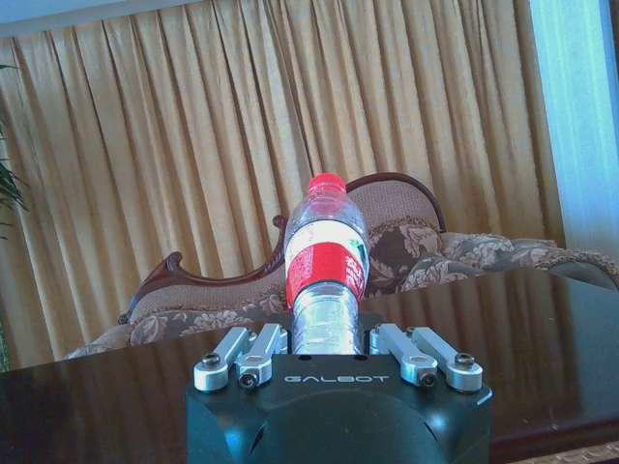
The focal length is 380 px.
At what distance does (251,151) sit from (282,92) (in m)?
0.404

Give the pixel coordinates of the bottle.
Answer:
[327, 259]

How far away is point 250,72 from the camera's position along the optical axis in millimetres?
2306

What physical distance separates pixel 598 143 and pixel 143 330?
2201mm

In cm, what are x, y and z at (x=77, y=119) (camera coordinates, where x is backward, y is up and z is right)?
(-231.6, 70.9, -140.3)

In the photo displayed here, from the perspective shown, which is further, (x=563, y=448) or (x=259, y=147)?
(x=259, y=147)

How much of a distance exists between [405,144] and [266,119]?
0.896 m

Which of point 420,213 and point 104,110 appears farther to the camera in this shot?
point 104,110

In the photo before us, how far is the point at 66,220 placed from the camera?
2.360 m

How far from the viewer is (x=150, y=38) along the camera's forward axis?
2.296m

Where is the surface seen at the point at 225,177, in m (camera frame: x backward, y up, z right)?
(-2.369, 0.355, -0.497)

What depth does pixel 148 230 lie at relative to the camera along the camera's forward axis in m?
2.403

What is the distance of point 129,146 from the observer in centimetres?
235.1

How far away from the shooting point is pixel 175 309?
1689mm

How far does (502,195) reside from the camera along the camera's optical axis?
95.69 inches

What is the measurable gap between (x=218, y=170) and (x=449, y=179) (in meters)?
1.468

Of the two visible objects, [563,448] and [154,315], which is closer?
[563,448]

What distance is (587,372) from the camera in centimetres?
38.4
